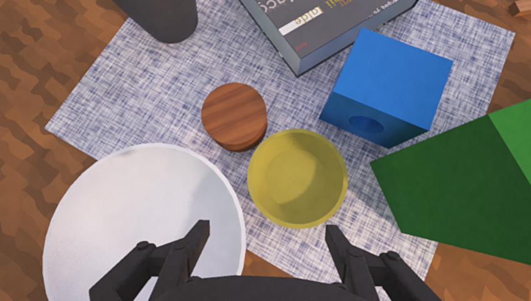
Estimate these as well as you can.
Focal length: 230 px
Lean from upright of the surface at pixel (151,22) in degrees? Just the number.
9
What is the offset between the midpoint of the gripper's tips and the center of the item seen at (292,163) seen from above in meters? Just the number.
0.042
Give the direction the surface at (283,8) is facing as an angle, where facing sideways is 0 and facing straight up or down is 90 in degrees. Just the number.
90
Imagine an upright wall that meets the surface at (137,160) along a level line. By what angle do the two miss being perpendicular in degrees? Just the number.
60
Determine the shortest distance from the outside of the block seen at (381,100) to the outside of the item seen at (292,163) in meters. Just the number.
0.021
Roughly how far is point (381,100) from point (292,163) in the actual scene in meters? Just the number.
0.088
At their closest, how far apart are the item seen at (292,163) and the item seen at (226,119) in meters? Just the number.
0.006
